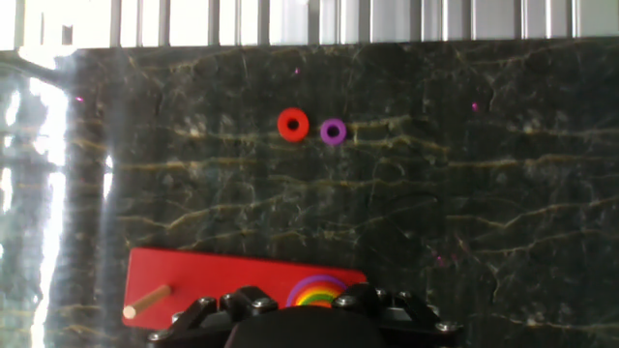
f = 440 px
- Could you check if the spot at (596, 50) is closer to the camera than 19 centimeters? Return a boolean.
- false
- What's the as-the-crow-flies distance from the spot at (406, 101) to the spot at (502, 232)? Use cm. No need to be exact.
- approximately 12 centimeters
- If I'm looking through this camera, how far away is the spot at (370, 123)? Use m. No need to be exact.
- approximately 0.34 meters
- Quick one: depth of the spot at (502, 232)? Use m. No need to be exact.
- approximately 0.33 meters
